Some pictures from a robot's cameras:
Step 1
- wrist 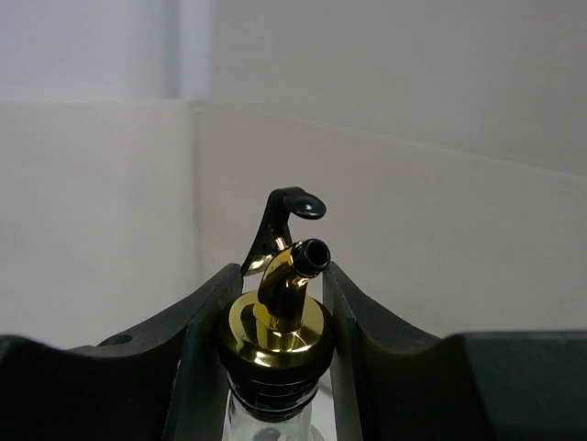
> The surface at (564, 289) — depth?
50.3 cm or so.
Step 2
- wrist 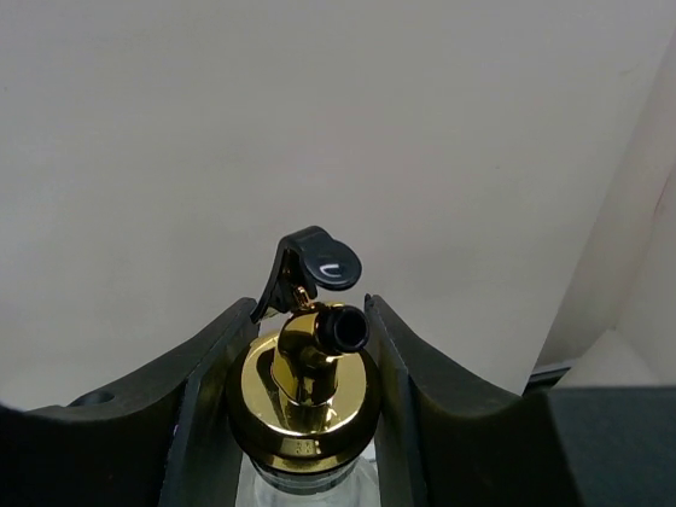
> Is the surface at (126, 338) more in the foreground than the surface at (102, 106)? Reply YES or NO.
NO
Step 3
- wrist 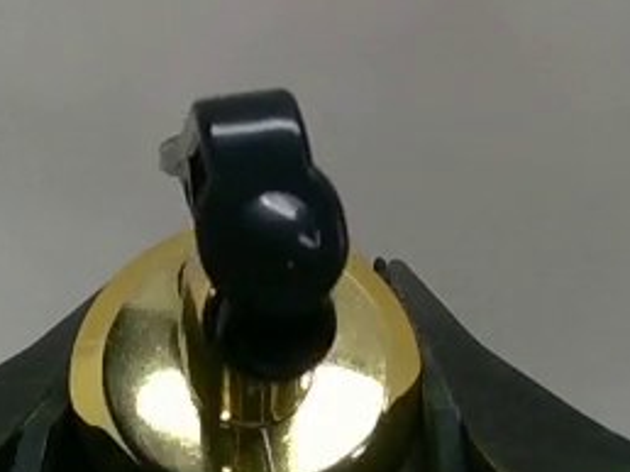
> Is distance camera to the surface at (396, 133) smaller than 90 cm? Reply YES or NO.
YES
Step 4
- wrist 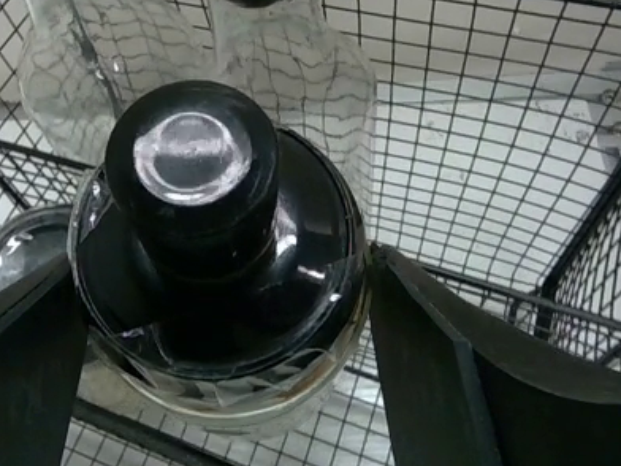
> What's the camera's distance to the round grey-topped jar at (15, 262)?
Roughly 22.9 cm from the viewpoint.
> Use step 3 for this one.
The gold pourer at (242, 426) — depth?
9.5 cm or so.
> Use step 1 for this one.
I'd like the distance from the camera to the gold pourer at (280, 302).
About 10.6 cm from the camera.
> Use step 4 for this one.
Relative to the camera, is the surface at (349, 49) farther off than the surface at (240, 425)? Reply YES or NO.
YES
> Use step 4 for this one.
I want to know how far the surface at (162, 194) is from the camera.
Approximately 8.3 cm.
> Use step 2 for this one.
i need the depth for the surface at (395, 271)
Its depth is about 41.3 cm.
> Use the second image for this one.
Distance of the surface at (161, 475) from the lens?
Roughly 6.2 cm.
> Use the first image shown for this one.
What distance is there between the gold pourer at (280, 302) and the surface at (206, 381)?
~2.9 cm
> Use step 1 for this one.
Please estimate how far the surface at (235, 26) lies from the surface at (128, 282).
That's roughly 64.0 cm.
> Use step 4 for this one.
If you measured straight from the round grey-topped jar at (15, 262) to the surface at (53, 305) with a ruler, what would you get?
My estimate is 14.0 cm.
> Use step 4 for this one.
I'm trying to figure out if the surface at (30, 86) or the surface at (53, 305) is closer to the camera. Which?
The nearer one is the surface at (53, 305).
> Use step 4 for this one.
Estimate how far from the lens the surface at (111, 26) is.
Approximately 18.5 cm.
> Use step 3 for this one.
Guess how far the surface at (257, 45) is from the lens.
Somewhere near 37.5 cm.
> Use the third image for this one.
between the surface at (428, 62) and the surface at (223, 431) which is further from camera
The surface at (428, 62), by depth.
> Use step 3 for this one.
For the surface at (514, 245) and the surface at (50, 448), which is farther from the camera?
Farther: the surface at (514, 245)
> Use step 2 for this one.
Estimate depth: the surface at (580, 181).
I'd say 39.1 cm.
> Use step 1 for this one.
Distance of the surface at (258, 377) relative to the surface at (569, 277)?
55.6 cm or so.
